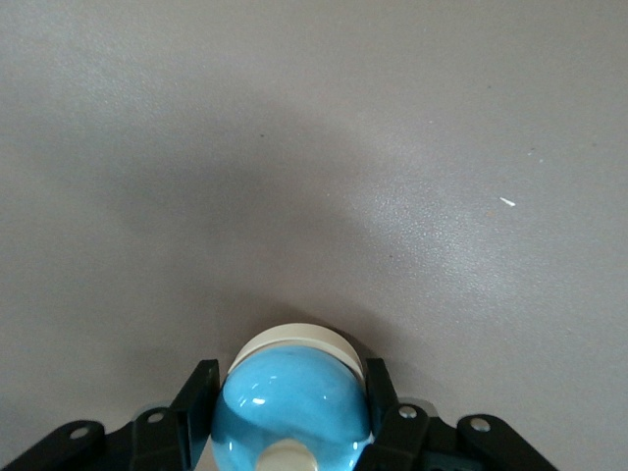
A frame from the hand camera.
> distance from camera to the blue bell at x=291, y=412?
120 mm
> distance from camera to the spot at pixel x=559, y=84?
149 mm
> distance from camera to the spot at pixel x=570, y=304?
156 mm
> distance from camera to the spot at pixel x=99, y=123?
158 mm
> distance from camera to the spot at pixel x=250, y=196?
158 mm
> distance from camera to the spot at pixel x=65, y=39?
156 mm
